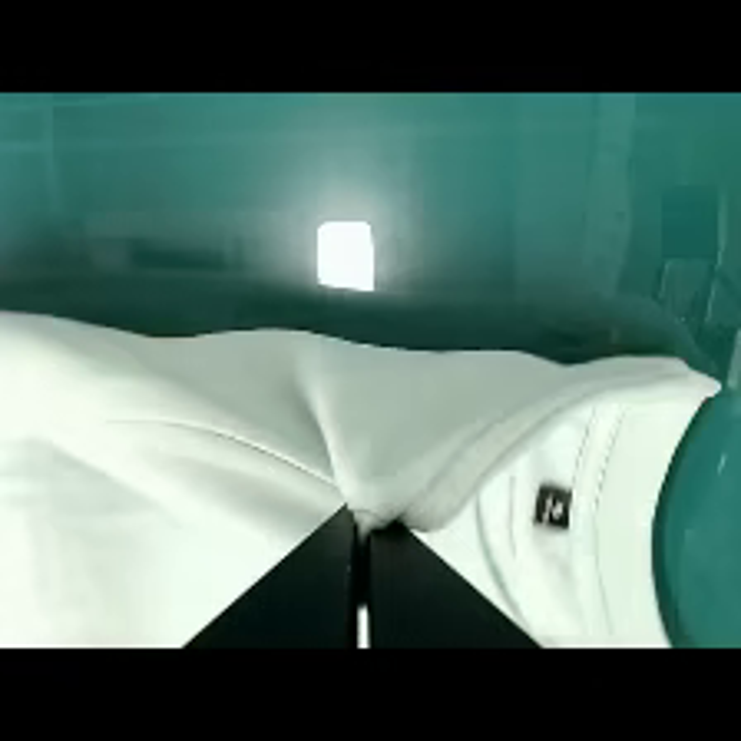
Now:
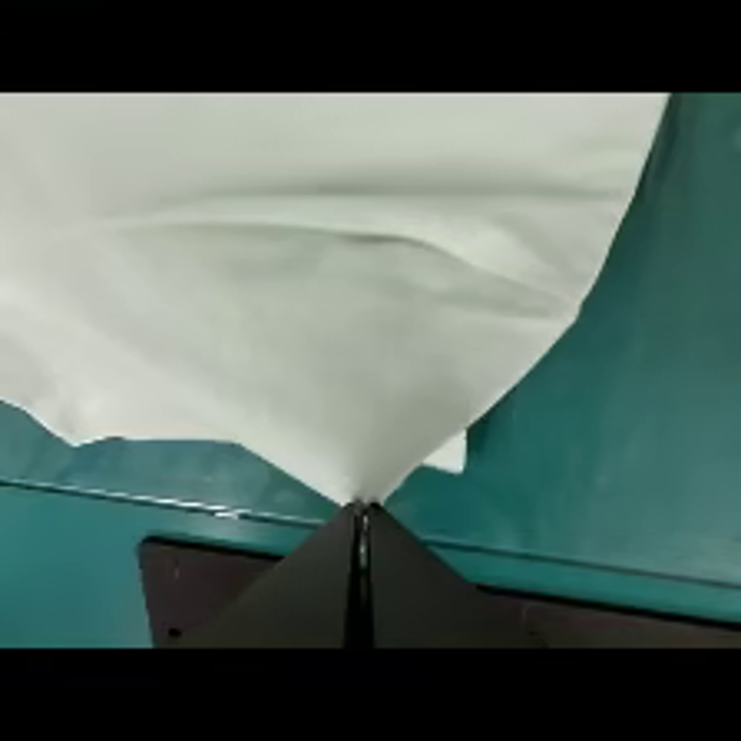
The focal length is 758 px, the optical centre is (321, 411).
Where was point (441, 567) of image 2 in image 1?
on the gripper
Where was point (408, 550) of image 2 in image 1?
on the gripper
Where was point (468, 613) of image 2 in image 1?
on the gripper
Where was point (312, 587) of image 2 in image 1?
on the gripper
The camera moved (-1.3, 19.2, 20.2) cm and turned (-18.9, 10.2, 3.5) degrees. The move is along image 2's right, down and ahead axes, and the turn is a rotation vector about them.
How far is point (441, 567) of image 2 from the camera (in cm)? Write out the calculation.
Match in image 1: it moves with the camera, so can't triangulate
Estimated depth ≈ 12.9 cm
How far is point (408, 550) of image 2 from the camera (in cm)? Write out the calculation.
Match in image 1: it moves with the camera, so can't triangulate
Estimated depth ≈ 13.7 cm
